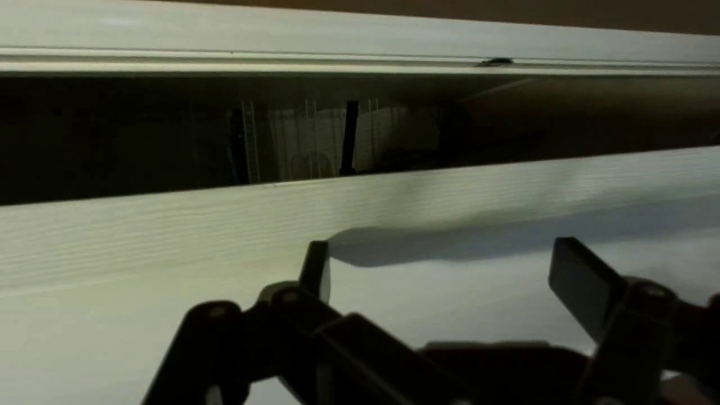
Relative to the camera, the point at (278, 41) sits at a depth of 58.6 centimeters.
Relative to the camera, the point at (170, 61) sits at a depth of 53.9 centimeters.
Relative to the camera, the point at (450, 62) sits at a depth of 71.7 centimeters.
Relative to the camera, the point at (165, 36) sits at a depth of 52.7 centimeters.
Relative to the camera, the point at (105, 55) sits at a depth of 50.9 centimeters.
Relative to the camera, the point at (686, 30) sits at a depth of 90.3 centimeters.
